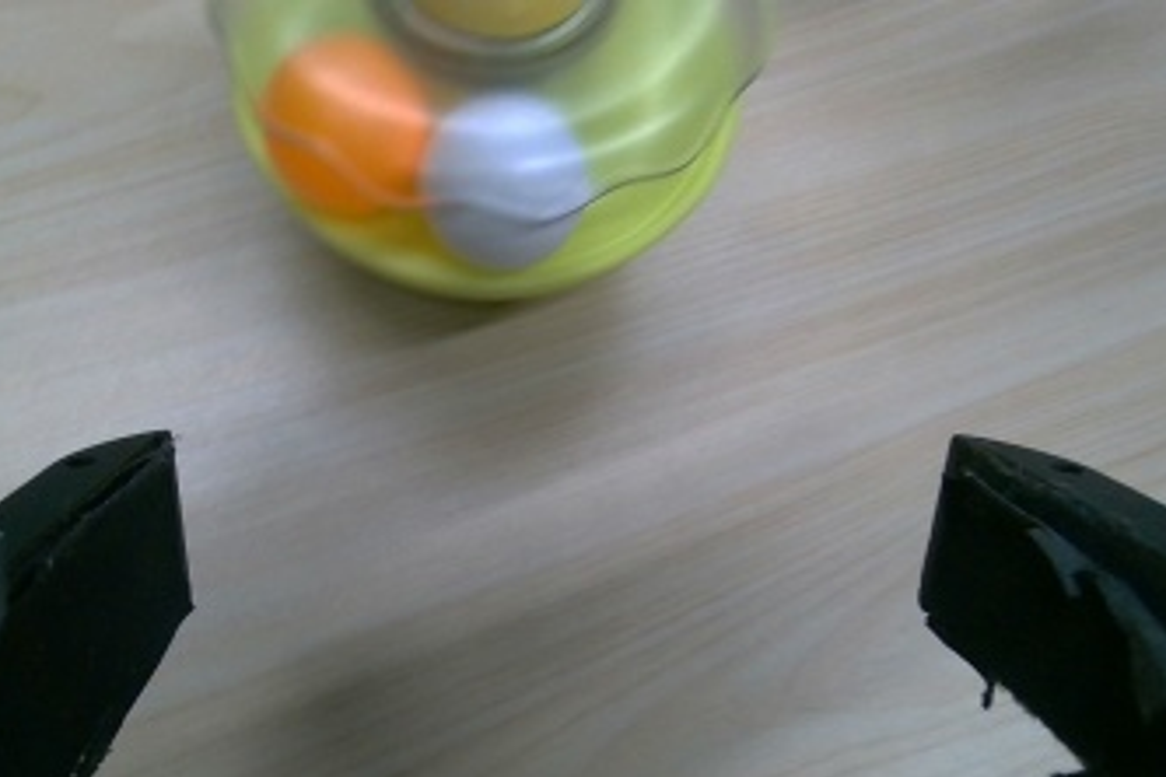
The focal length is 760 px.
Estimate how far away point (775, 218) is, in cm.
17.2
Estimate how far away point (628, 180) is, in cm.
11.4
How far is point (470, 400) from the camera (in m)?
0.150
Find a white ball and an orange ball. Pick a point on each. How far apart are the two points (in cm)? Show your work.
White ball: at (505, 173), depth ≈ 10.6 cm
Orange ball: at (344, 113), depth ≈ 10.6 cm
Gap across the image ≈ 2.4 cm
Depth gap = 10.6 - 10.6 = 0.0 cm
Straight-line distance = sqrt(gap across the image^2 + depth gap^2) = sqrt(2.4^2 + 0.0^2) = 2.4 cm
